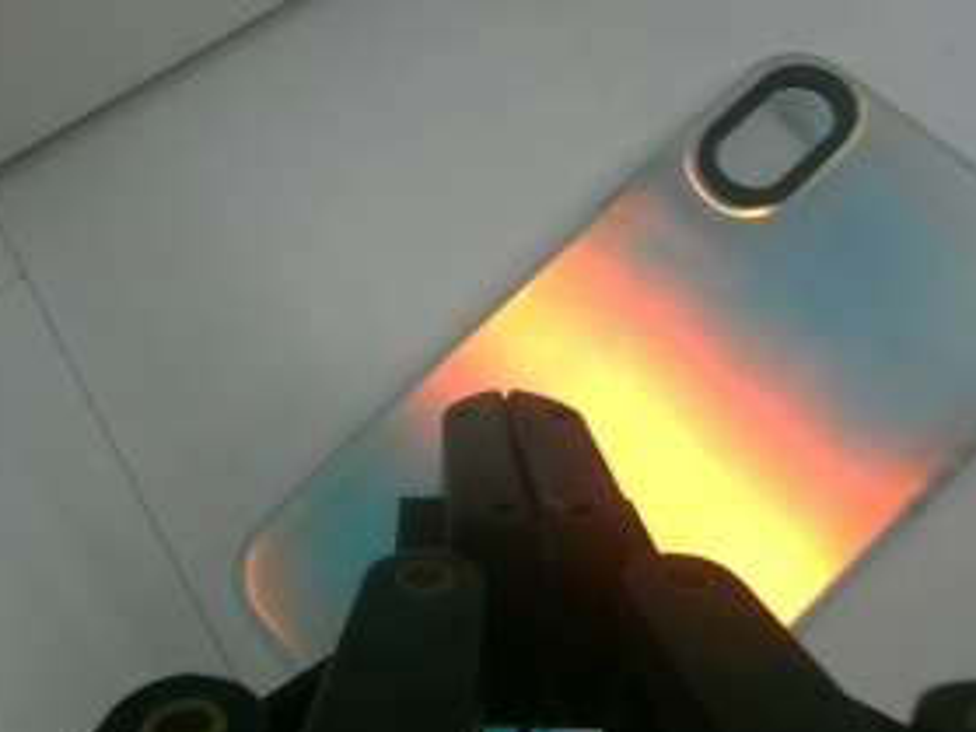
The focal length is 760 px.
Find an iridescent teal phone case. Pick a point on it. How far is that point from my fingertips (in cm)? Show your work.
Where the fingertips would meet: at (496, 464), depth ≈ 11.2 cm
Iridescent teal phone case: at (809, 306), depth ≈ 14.0 cm
Forward = object depth - fingertip depth = 14.0 - 11.2 = 2.8 cm
Right of the fingertips ≈ 6.0 cm
Down from the fingertips ≈ -2.7 cm
Distance = √(forward² + right² + down²) = √(2.8² + 6.0² + (-2.7)²) = 7.2 cm
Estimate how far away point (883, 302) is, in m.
0.139
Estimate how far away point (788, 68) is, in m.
0.149
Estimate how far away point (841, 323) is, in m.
0.139
